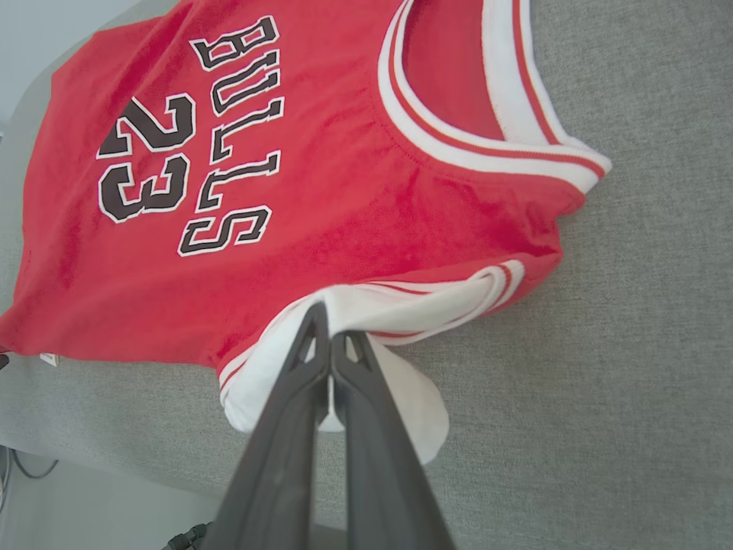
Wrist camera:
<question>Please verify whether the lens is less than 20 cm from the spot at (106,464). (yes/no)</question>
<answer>No</answer>
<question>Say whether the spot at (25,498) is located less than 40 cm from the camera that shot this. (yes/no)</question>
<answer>No</answer>
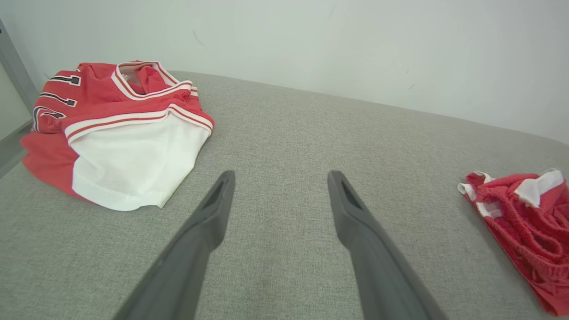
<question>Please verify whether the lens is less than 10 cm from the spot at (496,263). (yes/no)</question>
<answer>No</answer>
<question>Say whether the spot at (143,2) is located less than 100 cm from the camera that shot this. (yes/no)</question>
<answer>Yes</answer>
